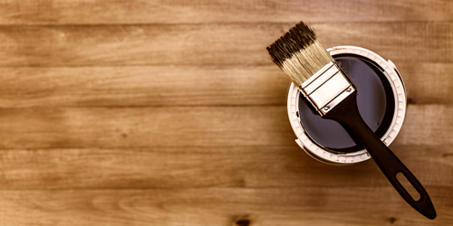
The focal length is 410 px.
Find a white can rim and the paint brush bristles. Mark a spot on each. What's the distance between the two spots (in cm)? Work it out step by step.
White can rim: at (362, 153), depth ~ 43.5 cm
Paint brush bristles: at (299, 53), depth ~ 43.2 cm
Gap across the image ~ 12.6 cm
Depth gap = 43.5 - 43.2 = 0.3 cm
Straight-line distance = sqrt(gap across the image**2 + depth gap**2) = sqrt(12.6**2 + 0.3**2) = 12.6 cm
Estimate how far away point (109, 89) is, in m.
0.542
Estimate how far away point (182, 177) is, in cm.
53.9
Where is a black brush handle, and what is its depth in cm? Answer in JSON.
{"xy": [380, 154], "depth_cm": 40.4}
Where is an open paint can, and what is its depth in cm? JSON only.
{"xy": [370, 105], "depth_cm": 44.5}
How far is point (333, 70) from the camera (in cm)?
41.3
